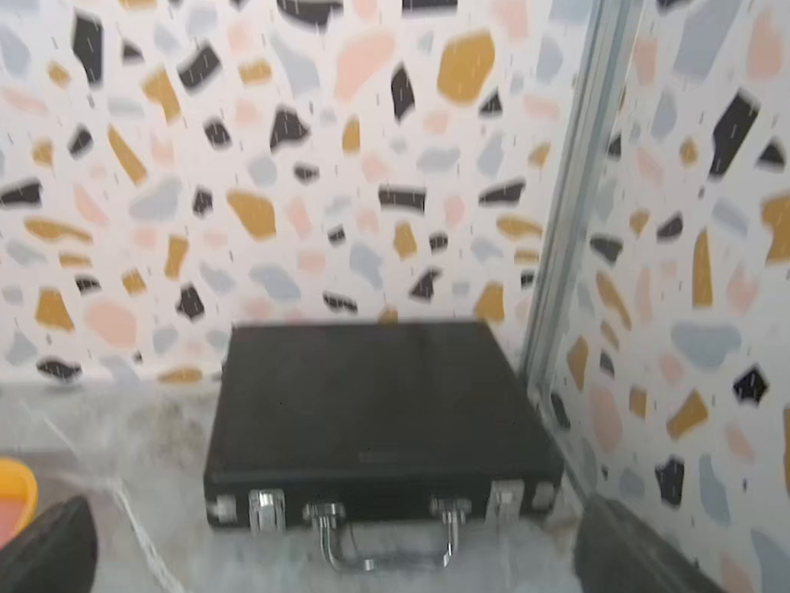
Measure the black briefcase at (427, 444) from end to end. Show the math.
Actual size ~ 28.5 cm
Edges: (209, 448), (553, 443)
Size in the image = sqrt((553 - 209)**2 + (448 - 443)**2) = 344 px
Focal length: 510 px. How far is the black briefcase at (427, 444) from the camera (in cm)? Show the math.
Depth = focal length * actual size / size in the image = 510 * 28.5 / 344 = 42.3 cm
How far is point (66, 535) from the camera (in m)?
0.087
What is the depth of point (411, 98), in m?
0.520
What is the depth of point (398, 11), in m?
0.485
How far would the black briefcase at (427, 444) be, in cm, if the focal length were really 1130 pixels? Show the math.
Depth = focal length * actual size / size in the image = 1130 * 28.5 / 344 = 93.6 cm
